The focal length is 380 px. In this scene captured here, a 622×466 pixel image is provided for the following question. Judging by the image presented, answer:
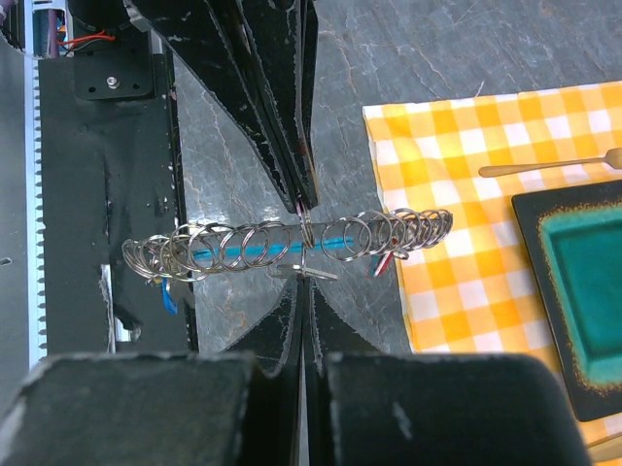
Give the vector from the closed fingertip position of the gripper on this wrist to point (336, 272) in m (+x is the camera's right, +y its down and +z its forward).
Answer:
(0.027, 0.015, 0.205)

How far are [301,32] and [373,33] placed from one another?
0.359m

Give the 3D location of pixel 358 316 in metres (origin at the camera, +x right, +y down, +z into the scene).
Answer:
(0.045, 0.076, 0.347)

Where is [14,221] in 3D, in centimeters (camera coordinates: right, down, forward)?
(-25.9, -1.1, 33.0)

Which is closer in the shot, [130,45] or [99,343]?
[99,343]

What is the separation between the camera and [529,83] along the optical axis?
42.6 cm

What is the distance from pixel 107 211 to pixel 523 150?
0.419 m

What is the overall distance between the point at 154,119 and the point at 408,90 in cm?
26.3

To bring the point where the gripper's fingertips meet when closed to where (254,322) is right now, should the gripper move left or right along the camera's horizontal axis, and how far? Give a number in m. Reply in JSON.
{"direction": "left", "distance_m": 0.047}

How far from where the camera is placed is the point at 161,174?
1.164 ft

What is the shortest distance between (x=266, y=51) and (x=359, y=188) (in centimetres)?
27.5

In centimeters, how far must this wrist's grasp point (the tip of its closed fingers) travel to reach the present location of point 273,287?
19.9

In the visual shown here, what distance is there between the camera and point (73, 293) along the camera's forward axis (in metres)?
0.320

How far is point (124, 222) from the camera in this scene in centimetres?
34.0

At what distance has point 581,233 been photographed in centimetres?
37.7

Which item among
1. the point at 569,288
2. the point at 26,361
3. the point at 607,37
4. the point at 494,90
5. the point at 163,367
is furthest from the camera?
the point at 607,37

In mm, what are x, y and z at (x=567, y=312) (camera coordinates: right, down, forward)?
(243, 74, 354)

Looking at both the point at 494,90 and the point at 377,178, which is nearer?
the point at 377,178

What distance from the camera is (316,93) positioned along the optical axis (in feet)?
1.288

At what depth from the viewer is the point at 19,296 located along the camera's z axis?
318mm

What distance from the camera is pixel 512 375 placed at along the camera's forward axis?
33 millimetres

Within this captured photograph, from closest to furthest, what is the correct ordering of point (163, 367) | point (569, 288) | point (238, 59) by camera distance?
point (163, 367)
point (238, 59)
point (569, 288)

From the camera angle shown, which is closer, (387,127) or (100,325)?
(100,325)

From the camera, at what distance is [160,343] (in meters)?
0.322

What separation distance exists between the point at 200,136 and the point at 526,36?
391 millimetres

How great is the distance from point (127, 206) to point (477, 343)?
13.52 inches

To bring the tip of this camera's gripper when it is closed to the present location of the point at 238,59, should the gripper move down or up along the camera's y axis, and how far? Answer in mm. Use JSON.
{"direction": "up", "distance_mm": 71}
